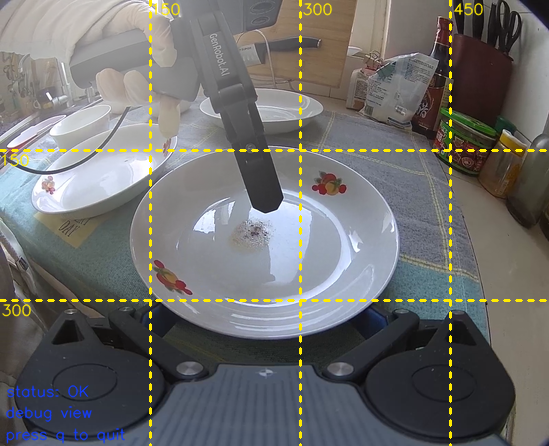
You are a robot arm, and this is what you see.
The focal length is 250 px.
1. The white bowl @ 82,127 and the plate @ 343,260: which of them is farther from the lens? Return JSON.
{"result": "white bowl"}
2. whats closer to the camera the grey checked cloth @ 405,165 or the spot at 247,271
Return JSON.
{"result": "spot at 247,271"}
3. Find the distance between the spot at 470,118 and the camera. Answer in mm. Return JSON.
{"result_mm": 278}
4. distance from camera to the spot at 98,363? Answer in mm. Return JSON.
{"result_mm": 47}
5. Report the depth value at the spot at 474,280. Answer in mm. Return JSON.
{"result_mm": 161}
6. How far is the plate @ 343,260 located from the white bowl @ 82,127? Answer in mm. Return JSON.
{"result_mm": 358}
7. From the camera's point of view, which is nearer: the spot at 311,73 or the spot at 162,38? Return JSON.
{"result": "spot at 162,38"}
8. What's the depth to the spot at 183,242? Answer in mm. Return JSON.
{"result_mm": 177}
